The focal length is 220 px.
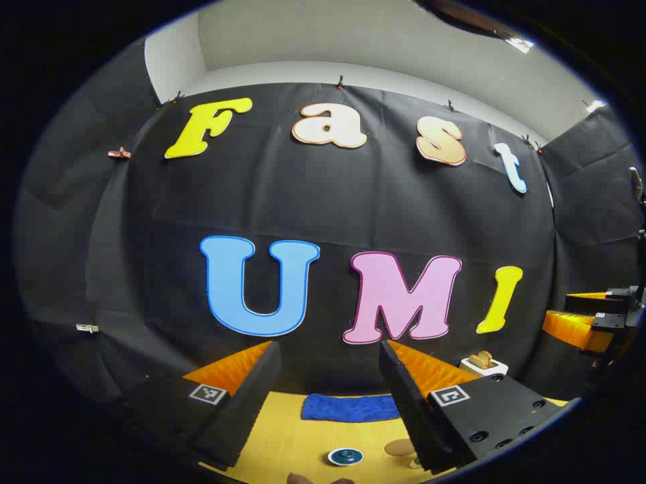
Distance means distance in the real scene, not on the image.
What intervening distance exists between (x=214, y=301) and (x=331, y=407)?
561mm

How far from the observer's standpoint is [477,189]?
0.592m

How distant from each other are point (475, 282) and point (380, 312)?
0.346 meters

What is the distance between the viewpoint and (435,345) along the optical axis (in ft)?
1.894

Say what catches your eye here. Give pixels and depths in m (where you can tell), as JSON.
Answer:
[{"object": "coaster", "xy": [398, 447]}, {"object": "blue cloth", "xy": [350, 408], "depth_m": 0.536}, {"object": "desk", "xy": [280, 437]}, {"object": "teacup lid", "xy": [345, 457]}]

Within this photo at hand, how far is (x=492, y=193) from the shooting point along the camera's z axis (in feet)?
1.938

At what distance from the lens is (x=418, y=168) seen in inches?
23.91

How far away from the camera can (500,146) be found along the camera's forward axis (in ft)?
2.056

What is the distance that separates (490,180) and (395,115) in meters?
0.448

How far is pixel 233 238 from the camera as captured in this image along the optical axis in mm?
553

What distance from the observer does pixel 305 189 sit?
0.588m

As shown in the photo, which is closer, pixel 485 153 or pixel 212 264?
pixel 212 264

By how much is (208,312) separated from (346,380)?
49.9 cm

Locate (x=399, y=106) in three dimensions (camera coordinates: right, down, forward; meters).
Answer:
(0.288, -0.602, 0.651)

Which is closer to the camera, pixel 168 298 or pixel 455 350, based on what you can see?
pixel 168 298

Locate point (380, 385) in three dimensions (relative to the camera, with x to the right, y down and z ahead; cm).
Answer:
(19.4, 56.7, 58.1)

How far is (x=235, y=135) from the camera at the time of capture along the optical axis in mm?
608
